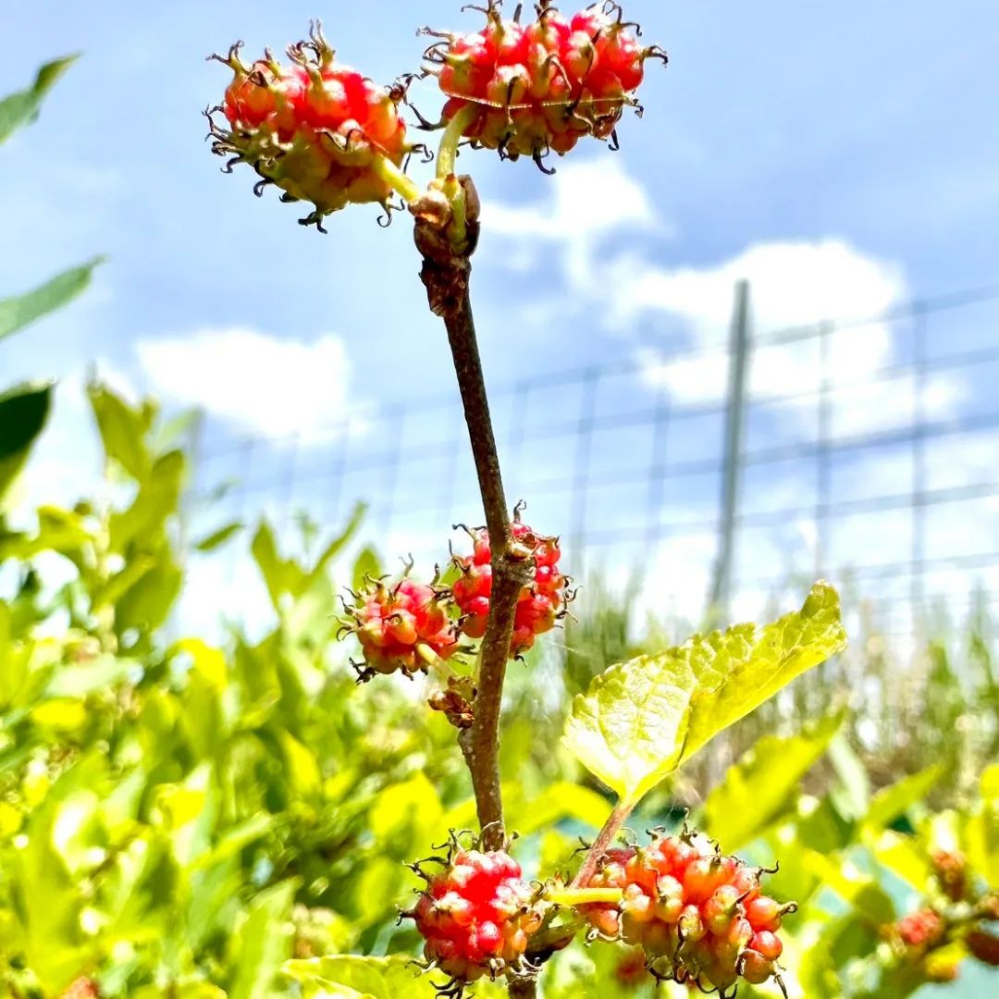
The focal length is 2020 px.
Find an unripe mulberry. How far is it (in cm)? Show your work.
Pixel: (311, 128)
Opposite edges: (216, 58), (392, 170)
Size in the image = √((392 − 216)² + (170 − 58)²) = 209 px
Actual size ≈ 1.7 cm
Distance from the camera = focal length × actual size ÷ size in the image = 2020 × 1.7 ÷ 209 = 16.4 cm
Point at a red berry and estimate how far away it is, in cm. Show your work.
Pixel: (689, 911)
Opposite edges: (598, 867), (779, 953)
Size in the image = √((779 − 598)² + (953 − 867)²) = 200 px
Actual size ≈ 1.6 cm
Distance from the camera = focal length × actual size ÷ size in the image = 2020 × 1.6 ÷ 200 = 16.2 cm
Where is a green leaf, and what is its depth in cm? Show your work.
Pixel: (695, 695)
Opposite edges: (576, 757), (838, 612)
Size in the image = √((838 − 576)² + (757 − 612)²) = 299 px
Actual size ≈ 2.9 cm
Distance from the camera = focal length × actual size ÷ size in the image = 2020 × 2.9 ÷ 299 = 19.6 cm
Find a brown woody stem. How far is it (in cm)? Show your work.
Pixel: (512, 571)
Opposite edges: (452, 175), (519, 984)
Size in the image = √((519 − 452)² + (984 − 175)²) = 812 px
Actual size ≈ 6.3 cm
Distance from the camera = focal length × actual size ÷ size in the image = 2020 × 6.3 ÷ 812 = 15.7 cm
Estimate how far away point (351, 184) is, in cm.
16.1
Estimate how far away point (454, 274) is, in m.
0.153
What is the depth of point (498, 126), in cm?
16.4
